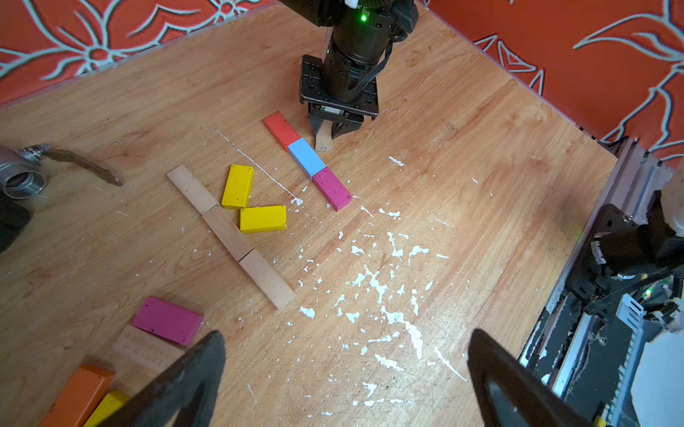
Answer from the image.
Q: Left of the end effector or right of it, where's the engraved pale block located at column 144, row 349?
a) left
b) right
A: a) left
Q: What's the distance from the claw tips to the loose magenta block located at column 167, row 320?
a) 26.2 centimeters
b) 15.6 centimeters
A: a) 26.2 centimeters
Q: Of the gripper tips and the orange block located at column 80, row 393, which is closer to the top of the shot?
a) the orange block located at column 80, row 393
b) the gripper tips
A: b) the gripper tips
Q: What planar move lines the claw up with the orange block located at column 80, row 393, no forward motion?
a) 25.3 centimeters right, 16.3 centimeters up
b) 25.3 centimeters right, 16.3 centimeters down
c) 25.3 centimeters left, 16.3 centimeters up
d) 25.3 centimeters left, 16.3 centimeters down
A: d) 25.3 centimeters left, 16.3 centimeters down
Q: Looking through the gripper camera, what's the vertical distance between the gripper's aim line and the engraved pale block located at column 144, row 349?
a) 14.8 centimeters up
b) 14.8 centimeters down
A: b) 14.8 centimeters down
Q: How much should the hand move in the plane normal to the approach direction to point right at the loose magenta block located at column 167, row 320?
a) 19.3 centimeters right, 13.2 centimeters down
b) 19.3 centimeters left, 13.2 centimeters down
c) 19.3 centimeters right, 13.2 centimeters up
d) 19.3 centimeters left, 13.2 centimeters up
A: b) 19.3 centimeters left, 13.2 centimeters down
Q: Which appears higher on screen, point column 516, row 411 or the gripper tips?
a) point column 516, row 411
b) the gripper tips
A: b) the gripper tips
